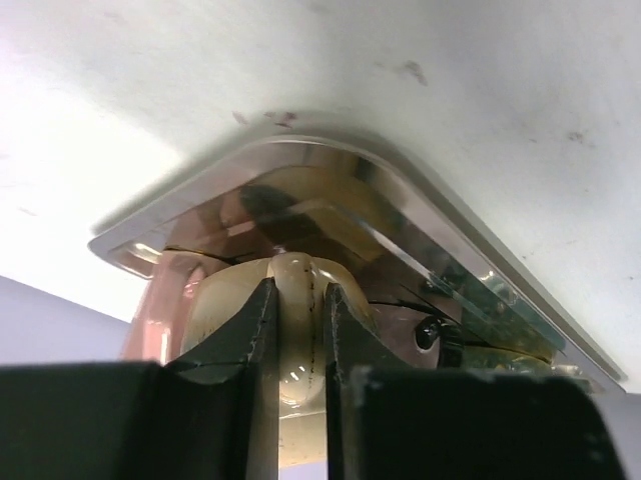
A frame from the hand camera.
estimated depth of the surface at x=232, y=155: 143mm
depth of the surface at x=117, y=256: 279mm
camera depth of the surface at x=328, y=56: 99mm
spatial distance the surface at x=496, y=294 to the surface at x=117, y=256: 247mm
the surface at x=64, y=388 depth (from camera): 33mm
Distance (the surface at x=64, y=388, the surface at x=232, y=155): 119mm
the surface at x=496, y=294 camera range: 195mm
